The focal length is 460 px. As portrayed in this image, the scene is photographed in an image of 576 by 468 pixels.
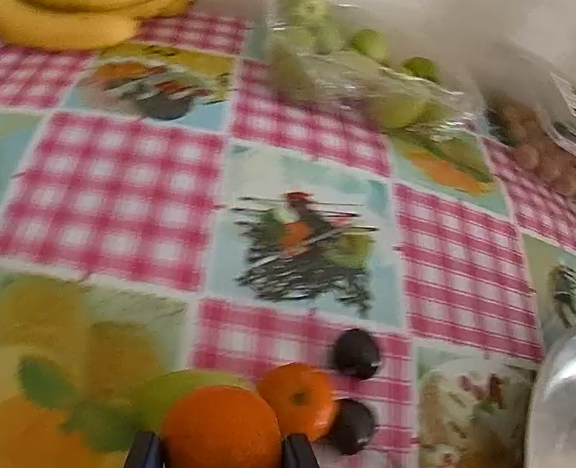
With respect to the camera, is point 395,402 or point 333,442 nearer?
point 333,442

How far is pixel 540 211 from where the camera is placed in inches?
14.84

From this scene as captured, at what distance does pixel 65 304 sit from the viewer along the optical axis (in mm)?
202

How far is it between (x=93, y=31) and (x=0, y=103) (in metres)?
0.10

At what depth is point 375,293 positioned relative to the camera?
0.865 feet

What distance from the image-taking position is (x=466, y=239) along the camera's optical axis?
318mm

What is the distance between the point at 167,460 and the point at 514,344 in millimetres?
254

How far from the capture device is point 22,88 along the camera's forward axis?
0.29 m

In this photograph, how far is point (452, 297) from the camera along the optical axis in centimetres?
28.3

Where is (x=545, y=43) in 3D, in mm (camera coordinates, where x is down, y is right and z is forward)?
(-226, 292, 421)

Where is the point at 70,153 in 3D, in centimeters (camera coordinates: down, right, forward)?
(-5.5, -13.3, 26.0)

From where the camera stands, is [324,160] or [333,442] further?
[324,160]

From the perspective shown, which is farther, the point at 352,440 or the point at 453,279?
the point at 453,279

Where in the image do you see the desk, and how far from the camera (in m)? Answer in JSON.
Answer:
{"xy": [119, 189], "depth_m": 0.254}

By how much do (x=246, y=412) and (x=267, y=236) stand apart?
0.515ft

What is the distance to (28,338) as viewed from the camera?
0.610 ft

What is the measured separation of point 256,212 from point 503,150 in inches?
11.86

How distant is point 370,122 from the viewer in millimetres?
366
